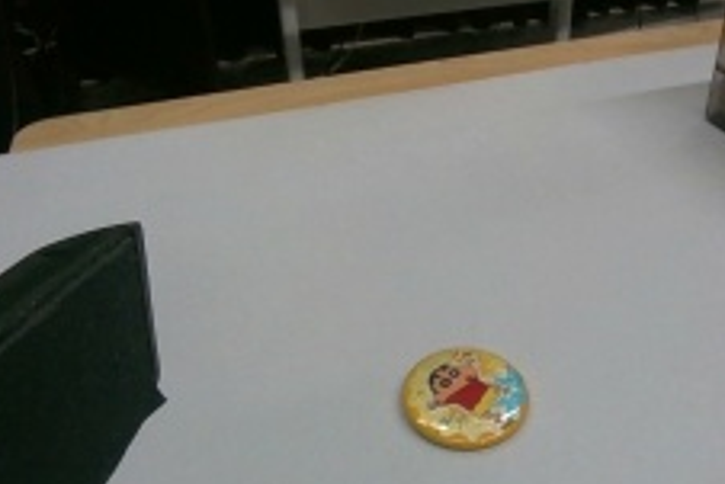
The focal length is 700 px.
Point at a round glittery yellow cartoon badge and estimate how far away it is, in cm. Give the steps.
Position in the image: (466, 395)
Edges: (402, 397), (527, 397)
Size in the image = 527 − 402 = 125 px
True size ≈ 4.4 cm
Depth = focal length × true size / size in the image = 700 × 4.4 / 125 = 24.6 cm
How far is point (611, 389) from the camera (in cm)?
25.0
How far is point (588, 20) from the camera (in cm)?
249.2
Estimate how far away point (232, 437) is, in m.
0.236
